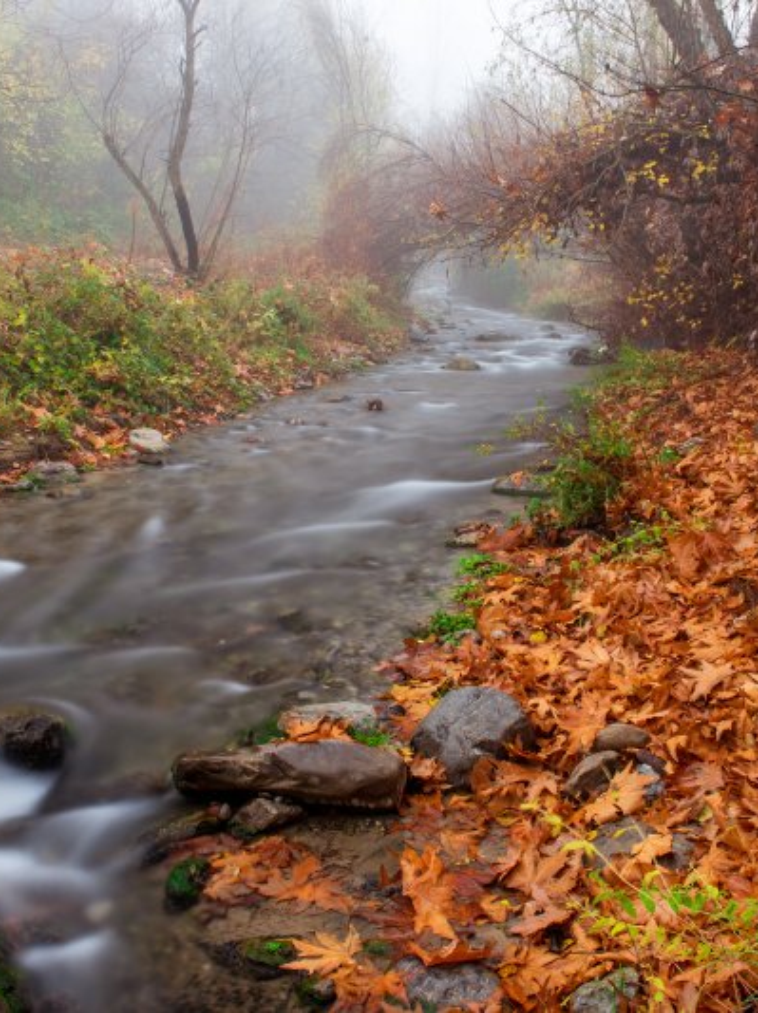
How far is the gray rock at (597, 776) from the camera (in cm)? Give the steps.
Endpoints: (611, 751), (572, 801)
True size ≈ 28.7 cm
Size in the image = sqrt((611 - 572)^2 + (801 - 751)^2) = 63 px
Focal length ≈ 820 px
Depth = focal length * true size / size in the image = 820 * 28.7 / 63 = 373.6 cm
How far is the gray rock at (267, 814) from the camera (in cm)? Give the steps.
Endpoints: (229, 829), (301, 806)
True size ≈ 34.3 cm
Size in the image = sqrt((301 - 229)^2 + (829 - 806)^2) = 76 px
Depth = focal length * true size / size in the image = 820 * 34.3 / 76 = 370.1 cm
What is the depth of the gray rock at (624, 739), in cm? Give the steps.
Endpoints: (593, 738), (650, 741)
True size ≈ 26.8 cm
Size in the image = sqrt((650 - 593)^2 + (741 - 738)^2) = 57 px
Depth = focal length * true size / size in the image = 820 * 26.8 / 57 = 385.5 cm
